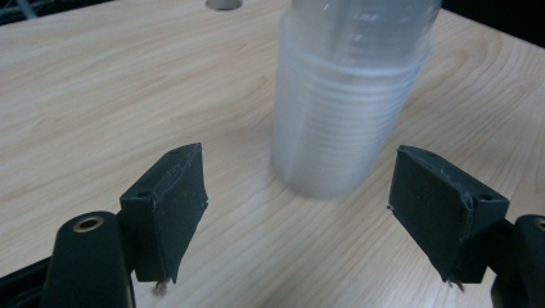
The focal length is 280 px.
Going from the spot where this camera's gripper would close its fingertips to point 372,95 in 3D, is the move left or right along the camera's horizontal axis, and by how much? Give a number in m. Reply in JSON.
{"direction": "right", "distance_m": 0.033}

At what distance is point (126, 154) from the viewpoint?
20.2 cm

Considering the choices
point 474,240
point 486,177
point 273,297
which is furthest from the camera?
point 486,177

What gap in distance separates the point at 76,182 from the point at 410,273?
218 millimetres

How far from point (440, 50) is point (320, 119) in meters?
0.279

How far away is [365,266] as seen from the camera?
0.523ft

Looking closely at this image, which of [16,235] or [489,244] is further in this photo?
[16,235]

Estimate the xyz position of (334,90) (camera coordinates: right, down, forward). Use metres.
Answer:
(0.027, -0.027, 0.120)

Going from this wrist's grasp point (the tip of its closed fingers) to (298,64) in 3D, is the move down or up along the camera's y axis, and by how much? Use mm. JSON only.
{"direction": "up", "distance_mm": 46}

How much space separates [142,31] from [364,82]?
0.297 meters

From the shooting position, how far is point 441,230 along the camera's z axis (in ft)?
0.248

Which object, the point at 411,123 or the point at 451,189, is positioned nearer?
the point at 451,189

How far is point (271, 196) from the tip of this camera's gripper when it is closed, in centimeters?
7.7

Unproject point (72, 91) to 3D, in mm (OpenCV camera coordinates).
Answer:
(-175, -55, 244)

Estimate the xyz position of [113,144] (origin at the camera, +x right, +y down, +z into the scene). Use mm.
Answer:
(-118, -7, 208)

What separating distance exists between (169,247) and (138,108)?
7.66 inches

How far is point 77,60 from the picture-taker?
0.274 metres

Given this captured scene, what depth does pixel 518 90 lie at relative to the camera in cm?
28.1

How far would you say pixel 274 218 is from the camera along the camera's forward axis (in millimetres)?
176

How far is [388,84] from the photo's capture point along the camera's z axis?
0.117 m

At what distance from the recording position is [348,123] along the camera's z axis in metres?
0.132

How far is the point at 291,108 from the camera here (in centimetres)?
14.2

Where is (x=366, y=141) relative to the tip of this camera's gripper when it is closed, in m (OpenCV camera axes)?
(0.039, -0.013, 0.031)

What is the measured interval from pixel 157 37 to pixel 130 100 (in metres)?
0.109

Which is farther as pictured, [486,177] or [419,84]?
[419,84]

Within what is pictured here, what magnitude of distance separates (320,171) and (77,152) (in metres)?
0.174

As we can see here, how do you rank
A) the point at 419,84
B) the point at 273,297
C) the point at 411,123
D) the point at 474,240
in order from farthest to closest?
the point at 419,84 → the point at 411,123 → the point at 273,297 → the point at 474,240
